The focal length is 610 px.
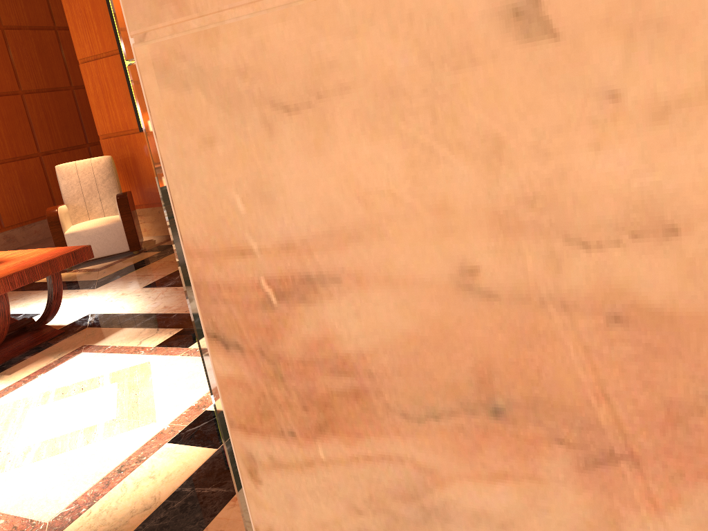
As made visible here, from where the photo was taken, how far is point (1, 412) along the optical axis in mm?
2882

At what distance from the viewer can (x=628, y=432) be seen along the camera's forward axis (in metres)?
0.23

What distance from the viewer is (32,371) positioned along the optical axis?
3.34 meters

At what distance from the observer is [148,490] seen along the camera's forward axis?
2048 millimetres

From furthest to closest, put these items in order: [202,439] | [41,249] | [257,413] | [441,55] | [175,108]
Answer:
[41,249] → [202,439] → [257,413] → [175,108] → [441,55]

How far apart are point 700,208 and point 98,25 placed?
6.94 meters

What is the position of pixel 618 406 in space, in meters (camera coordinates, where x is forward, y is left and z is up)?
(0.23, -0.10, -0.06)

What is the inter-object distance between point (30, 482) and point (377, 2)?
8.26ft

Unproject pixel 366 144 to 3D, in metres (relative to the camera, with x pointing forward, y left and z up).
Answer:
(0.24, -0.01, 0.04)

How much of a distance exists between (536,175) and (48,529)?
7.26 ft

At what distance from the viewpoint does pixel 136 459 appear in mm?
2254

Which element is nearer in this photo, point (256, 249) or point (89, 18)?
point (256, 249)

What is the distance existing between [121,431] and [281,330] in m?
2.49

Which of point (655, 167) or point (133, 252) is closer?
point (655, 167)

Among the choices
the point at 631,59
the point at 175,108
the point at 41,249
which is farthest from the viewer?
the point at 41,249

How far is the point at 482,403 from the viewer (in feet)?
0.83

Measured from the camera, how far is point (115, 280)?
16.6ft

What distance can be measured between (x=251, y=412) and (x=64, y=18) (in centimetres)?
960

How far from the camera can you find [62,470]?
2.27 m

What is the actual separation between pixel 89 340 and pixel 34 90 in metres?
5.68

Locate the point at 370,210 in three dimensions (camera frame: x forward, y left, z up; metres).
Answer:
(0.25, -0.01, 0.01)

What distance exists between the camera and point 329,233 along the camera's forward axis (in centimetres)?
26

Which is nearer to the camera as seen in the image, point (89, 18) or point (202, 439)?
point (202, 439)
